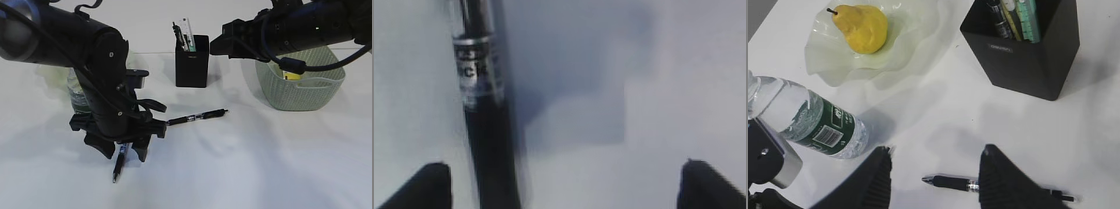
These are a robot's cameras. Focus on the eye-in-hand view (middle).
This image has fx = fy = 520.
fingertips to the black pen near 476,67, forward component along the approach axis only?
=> Still 1 inch.
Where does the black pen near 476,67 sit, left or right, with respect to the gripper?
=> Left for the black pen near 476,67.
